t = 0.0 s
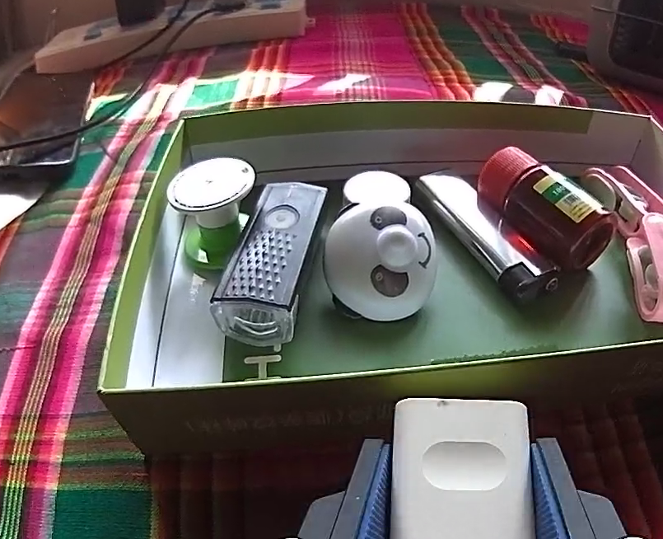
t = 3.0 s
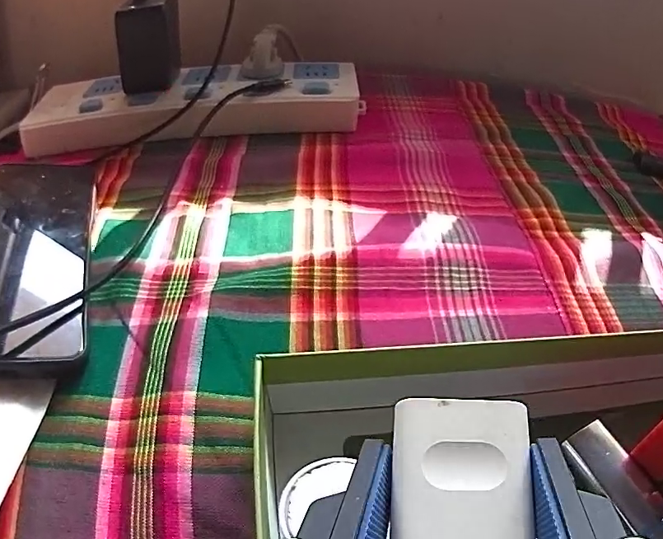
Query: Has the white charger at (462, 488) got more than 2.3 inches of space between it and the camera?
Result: yes
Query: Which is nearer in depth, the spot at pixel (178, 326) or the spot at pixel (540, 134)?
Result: the spot at pixel (178, 326)
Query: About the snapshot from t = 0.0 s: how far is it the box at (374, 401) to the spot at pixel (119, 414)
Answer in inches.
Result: 2.8 inches
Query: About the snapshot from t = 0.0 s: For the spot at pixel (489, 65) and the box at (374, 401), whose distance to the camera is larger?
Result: the spot at pixel (489, 65)
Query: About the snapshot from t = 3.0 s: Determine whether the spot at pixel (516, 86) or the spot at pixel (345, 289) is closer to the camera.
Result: the spot at pixel (345, 289)
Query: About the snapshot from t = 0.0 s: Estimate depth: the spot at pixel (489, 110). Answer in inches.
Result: 9.0 inches
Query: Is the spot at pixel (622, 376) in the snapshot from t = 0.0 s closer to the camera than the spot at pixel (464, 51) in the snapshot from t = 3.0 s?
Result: yes
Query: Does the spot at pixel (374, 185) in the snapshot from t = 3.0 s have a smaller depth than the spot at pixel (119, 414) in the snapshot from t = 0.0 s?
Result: no
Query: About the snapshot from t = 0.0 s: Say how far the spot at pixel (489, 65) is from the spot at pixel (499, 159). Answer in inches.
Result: 8.0 inches
